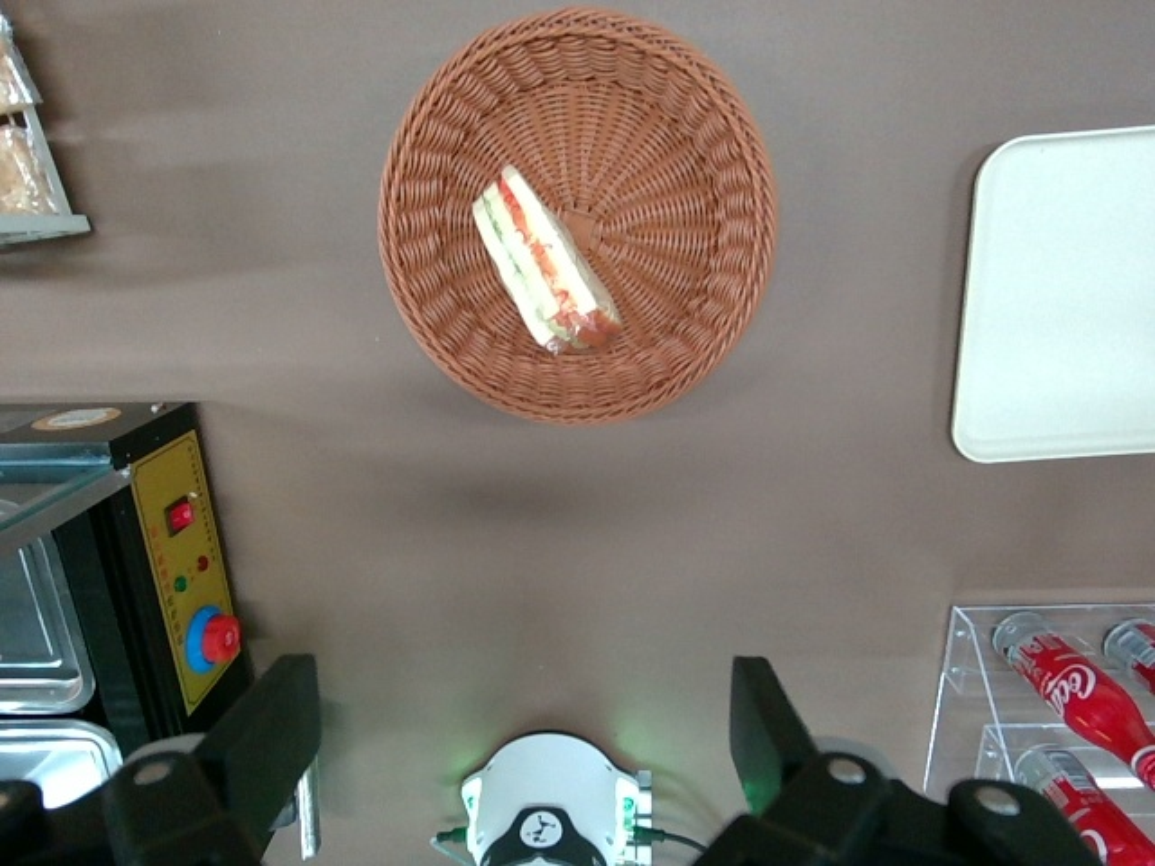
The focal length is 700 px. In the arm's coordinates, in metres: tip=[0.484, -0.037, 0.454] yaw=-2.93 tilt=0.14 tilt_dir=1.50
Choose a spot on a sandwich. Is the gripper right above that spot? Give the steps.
Sandwich: at (542, 262)
Spot straight below the gripper: (584, 348)
Offset right in the image: about -0.025 m
Offset up in the image: about 0.075 m
Image right, in the arm's axes = (cos(yaw), sin(yaw)) = (cos(-2.93), sin(-2.93)) = (-0.978, -0.210)
Image up, in the arm's axes = (-sin(yaw), cos(yaw)) = (0.210, -0.978)
Move = offset right * image right + offset up * image up = -0.025 * (-0.978, -0.210) + 0.075 * (0.210, -0.978) = (0.040, -0.068) m
Target = tip + move = (0.484, -0.037) + (0.040, -0.068) = (0.524, -0.105) m
Length of the move = sqrt(0.040^2 + (-0.068)^2) = 0.079 m
Lined up (within 0.02 m)? 0.079 >= 0.02, so no
